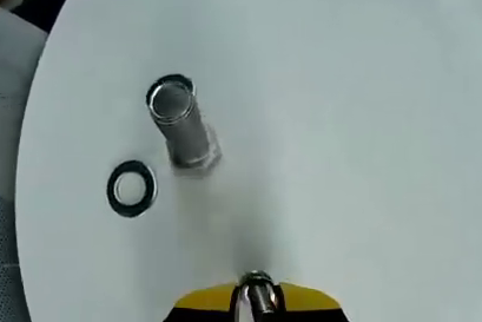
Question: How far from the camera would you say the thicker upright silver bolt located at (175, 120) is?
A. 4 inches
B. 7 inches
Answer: A.

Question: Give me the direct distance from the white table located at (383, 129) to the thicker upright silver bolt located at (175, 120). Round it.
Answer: 6 inches

